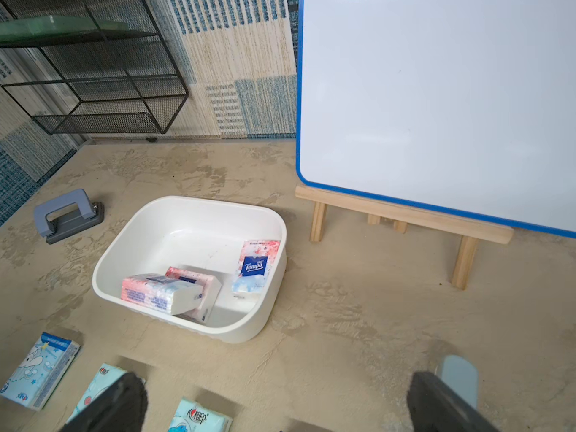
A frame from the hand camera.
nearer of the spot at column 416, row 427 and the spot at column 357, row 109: the spot at column 416, row 427
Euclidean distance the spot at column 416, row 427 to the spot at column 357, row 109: 275mm
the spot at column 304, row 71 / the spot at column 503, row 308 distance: 323mm
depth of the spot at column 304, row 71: 319mm
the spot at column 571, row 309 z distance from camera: 303mm
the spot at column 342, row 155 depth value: 333mm
